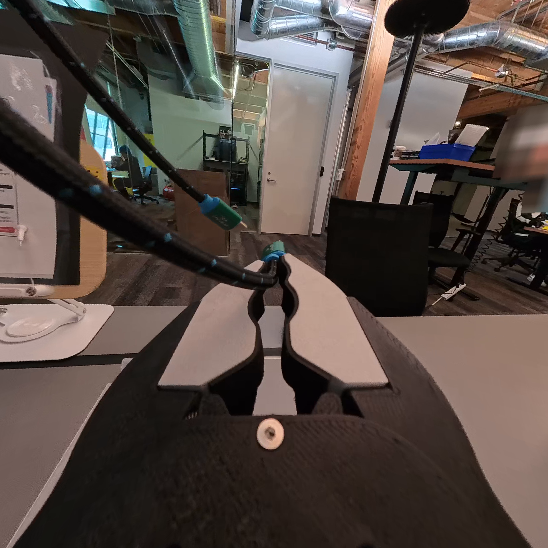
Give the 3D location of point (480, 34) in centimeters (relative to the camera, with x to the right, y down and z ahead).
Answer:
(241.0, -280.0, 268.3)

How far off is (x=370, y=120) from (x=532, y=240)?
2.785m

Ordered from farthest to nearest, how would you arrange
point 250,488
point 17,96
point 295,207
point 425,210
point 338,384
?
point 295,207 → point 425,210 → point 17,96 → point 338,384 → point 250,488

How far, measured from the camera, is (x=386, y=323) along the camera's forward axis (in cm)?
64.2

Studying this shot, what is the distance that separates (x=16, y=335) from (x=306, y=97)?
13.724 feet

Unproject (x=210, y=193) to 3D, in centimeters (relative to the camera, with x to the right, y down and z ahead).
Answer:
(-70.0, -88.8, 252.3)

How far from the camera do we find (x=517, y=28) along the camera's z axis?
8.567ft

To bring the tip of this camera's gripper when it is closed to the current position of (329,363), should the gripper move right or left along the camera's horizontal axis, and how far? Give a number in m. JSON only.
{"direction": "right", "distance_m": 0.018}

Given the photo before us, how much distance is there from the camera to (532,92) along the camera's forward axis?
4.462 meters

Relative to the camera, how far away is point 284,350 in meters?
0.078

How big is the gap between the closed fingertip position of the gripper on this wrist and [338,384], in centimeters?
9.2

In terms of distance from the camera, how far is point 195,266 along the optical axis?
0.061 meters

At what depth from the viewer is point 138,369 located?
0.224ft

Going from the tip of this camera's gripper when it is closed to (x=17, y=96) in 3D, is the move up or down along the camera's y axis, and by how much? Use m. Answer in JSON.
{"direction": "up", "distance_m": 0.226}

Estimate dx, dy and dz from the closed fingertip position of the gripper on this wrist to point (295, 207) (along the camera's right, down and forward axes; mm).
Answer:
(386, -1173, 3962)

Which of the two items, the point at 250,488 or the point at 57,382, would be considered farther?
the point at 57,382

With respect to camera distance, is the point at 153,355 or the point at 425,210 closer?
the point at 153,355

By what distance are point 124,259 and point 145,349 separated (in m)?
2.879

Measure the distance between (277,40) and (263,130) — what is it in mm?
1035

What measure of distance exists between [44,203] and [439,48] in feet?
14.560

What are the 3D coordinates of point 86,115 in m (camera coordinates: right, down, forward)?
(-3.850, -3.242, 4.710)

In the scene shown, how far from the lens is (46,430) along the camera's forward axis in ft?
0.941

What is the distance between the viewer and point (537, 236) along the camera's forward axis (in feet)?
9.921

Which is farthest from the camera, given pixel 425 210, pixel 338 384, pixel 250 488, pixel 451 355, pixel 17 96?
pixel 425 210

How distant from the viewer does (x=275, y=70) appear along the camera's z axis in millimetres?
3214

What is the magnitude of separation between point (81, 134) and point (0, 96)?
0.273ft
